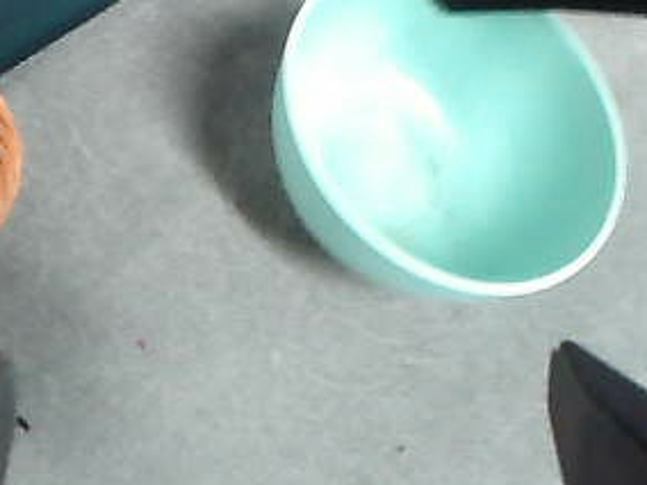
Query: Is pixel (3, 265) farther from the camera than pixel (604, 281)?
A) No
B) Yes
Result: A
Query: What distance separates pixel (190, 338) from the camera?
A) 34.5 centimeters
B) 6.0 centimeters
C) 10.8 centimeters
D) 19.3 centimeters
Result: A
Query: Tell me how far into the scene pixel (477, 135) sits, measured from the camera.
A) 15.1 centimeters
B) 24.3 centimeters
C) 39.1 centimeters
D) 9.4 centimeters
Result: C
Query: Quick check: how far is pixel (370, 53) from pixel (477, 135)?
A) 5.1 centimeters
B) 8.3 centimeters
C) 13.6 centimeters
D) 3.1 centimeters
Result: A
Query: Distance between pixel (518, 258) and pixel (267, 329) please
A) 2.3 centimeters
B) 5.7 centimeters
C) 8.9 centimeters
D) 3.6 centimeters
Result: C
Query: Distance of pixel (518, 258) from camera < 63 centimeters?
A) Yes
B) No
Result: A
